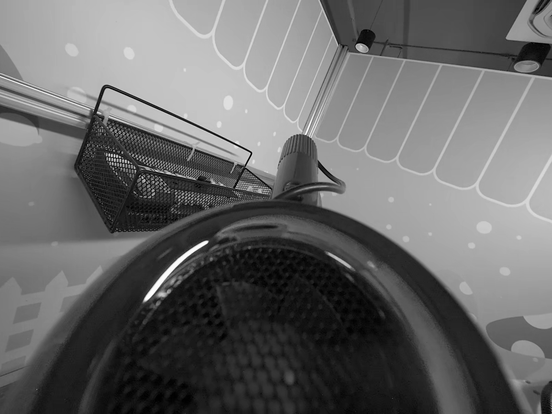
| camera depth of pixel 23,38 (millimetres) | 257 |
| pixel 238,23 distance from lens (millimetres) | 488 |
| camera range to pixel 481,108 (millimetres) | 658 |
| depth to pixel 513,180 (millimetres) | 621 |
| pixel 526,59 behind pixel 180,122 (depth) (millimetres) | 1389 |
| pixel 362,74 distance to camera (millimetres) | 818 |
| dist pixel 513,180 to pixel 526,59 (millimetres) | 2087 |
